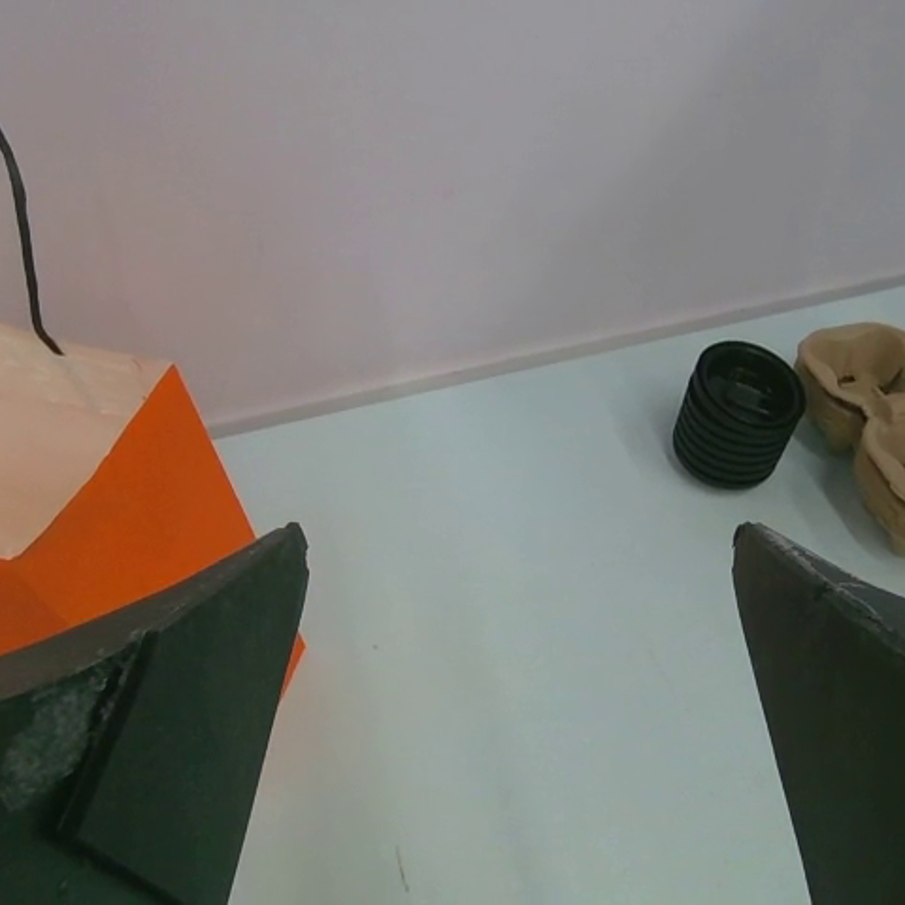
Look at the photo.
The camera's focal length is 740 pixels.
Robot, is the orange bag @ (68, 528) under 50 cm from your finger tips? Yes
